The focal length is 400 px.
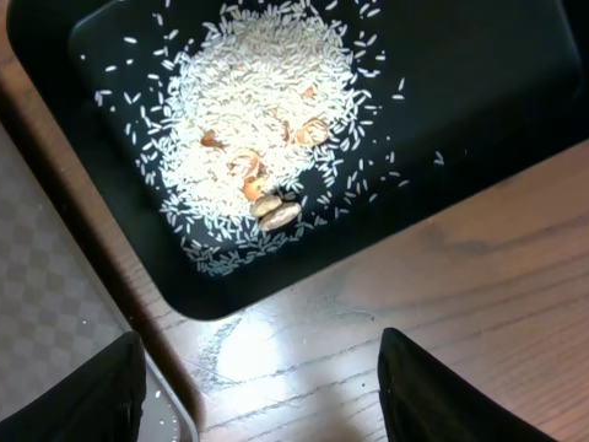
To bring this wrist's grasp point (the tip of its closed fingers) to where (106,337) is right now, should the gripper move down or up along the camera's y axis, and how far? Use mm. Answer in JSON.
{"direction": "down", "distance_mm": 41}

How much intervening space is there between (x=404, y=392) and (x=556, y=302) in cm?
24.0

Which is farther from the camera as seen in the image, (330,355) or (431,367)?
(330,355)

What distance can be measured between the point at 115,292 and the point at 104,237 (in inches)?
1.46

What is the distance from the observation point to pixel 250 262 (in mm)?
244

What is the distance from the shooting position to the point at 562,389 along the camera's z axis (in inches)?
11.31

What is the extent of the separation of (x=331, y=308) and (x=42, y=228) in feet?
0.61

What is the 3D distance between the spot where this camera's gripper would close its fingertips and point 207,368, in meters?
0.19

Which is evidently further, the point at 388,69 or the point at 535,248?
the point at 535,248

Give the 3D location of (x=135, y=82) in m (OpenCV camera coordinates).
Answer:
(-0.090, -0.078, 0.215)

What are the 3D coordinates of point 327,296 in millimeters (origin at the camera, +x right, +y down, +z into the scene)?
(20, 48, 257)

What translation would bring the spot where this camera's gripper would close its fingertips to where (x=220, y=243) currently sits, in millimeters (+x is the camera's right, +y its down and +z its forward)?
(-36, -21, 145)

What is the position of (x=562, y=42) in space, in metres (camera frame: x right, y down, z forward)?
(0.146, -0.098, 0.232)

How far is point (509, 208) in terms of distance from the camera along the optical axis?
0.26 metres

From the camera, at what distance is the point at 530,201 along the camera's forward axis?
25.5cm

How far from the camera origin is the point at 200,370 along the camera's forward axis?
263mm

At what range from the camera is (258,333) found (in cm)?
26.0

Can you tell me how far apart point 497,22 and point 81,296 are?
290 mm

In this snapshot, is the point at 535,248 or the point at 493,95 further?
the point at 535,248

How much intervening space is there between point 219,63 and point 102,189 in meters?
0.09

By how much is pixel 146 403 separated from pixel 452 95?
0.27 meters

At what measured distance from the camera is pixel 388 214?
0.765 ft

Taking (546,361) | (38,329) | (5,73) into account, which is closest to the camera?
(5,73)

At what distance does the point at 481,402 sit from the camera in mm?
65

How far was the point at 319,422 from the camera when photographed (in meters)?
0.28

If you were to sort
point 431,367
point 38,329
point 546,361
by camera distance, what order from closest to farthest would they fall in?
point 431,367 < point 38,329 < point 546,361

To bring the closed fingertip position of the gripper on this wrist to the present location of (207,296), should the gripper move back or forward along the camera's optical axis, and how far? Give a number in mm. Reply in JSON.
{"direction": "forward", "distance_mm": 136}
